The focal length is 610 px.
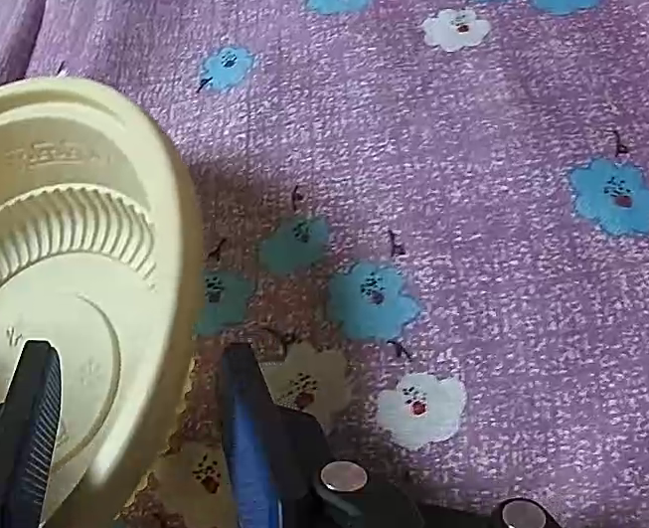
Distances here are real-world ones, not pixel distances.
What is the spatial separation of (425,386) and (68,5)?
9.50 inches

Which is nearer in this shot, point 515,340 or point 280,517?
point 280,517

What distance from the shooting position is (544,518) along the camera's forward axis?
7.8 centimetres

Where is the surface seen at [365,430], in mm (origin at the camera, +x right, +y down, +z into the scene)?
(10, 35, 129)

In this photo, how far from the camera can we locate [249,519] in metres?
0.084

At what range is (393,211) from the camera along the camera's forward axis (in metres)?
0.154

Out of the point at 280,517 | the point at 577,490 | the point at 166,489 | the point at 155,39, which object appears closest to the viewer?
the point at 280,517

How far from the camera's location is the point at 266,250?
0.523 ft

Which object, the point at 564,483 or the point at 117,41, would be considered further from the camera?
the point at 117,41

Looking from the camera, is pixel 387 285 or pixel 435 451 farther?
pixel 387 285

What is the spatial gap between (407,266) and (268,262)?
37mm

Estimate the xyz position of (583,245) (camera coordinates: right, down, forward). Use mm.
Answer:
(61, -3, 132)

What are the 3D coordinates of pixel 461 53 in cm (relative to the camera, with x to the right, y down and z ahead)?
(4.3, -5.9, 17.0)

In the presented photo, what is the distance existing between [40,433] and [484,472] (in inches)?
3.34

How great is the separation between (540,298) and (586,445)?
0.034 m

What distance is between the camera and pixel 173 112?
19.7 cm

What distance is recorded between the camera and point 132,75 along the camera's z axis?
0.209 meters

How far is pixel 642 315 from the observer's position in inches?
4.74

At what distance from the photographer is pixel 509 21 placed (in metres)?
0.169

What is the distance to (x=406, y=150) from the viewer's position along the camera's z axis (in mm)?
161

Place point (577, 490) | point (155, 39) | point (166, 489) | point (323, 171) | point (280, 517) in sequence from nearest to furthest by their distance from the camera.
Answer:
point (280, 517), point (577, 490), point (166, 489), point (323, 171), point (155, 39)

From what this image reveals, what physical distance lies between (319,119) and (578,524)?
0.127m

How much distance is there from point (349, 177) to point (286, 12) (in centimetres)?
7.9
